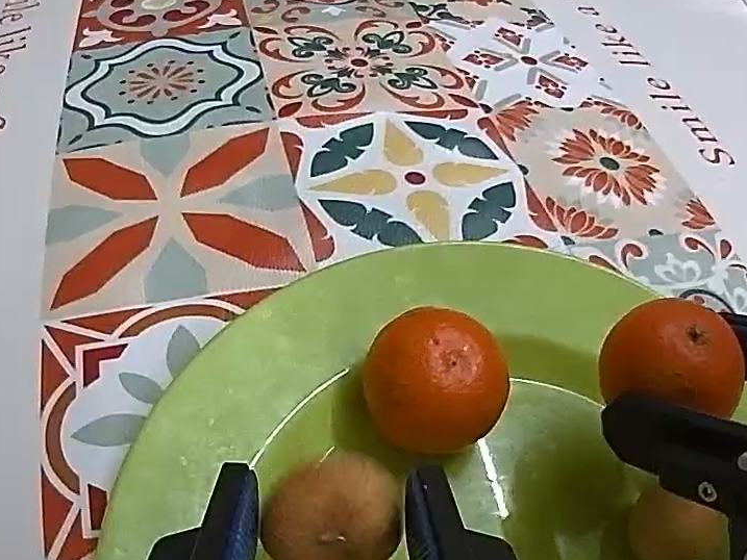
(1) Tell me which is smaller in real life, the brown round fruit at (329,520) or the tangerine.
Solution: brown round fruit
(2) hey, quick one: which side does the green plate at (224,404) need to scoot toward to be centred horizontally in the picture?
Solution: right
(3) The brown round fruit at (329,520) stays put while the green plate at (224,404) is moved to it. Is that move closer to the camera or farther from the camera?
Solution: closer
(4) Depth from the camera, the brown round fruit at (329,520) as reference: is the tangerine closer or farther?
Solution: farther
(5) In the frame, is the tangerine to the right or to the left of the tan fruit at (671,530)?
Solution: left
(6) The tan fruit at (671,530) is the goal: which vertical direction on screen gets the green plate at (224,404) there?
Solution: down
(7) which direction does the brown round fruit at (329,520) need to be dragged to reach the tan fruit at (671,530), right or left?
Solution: right
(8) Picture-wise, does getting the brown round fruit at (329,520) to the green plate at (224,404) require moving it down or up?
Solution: up
